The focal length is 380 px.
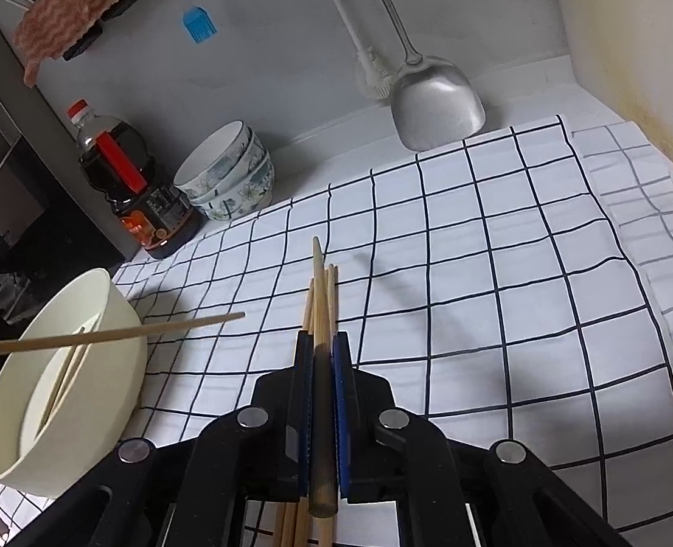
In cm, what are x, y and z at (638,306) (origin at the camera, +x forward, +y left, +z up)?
(16.3, -17.4, -2.1)

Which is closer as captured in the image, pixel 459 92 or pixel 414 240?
pixel 414 240

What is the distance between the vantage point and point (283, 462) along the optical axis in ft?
0.226

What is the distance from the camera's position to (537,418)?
16.3 centimetres

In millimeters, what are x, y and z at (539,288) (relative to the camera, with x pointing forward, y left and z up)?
(211, -128, -10)

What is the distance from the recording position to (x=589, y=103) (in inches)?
12.57

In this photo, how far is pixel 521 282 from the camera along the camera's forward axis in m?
0.222

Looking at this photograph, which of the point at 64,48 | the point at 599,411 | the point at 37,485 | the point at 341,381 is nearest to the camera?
the point at 341,381

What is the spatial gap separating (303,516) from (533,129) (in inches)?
13.35

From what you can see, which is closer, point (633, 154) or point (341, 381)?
point (341, 381)

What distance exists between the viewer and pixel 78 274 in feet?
2.030

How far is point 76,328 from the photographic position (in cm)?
43.4

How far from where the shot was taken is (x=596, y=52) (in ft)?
0.871

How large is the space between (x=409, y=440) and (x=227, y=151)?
37.8cm

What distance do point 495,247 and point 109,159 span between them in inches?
17.85

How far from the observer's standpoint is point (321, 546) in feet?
0.527

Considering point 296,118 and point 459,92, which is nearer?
point 459,92

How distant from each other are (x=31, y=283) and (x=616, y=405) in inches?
40.38

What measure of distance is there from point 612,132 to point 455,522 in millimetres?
341

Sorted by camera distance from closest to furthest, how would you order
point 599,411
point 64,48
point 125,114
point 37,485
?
point 599,411
point 37,485
point 64,48
point 125,114

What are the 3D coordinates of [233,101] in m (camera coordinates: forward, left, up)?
(0.446, 0.135, 0.228)

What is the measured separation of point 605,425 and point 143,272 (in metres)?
0.562

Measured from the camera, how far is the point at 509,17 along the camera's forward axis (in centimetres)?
32.5
